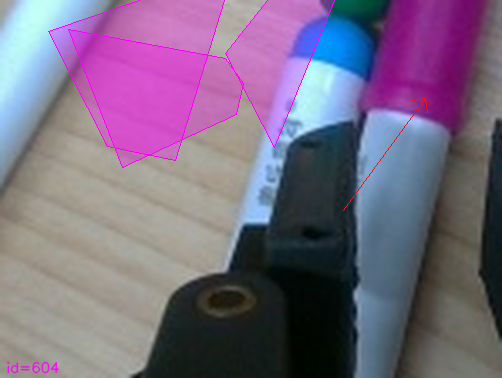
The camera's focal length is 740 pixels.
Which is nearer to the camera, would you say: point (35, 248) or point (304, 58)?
Point (304, 58)

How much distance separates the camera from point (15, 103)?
About 14.3 centimeters

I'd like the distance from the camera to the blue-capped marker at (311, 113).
About 12.1 centimeters

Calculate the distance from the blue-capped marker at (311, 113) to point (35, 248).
About 6.3 centimeters

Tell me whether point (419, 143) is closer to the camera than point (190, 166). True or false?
True

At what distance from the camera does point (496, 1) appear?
About 12.8 centimeters

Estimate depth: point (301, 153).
About 9.2 centimeters

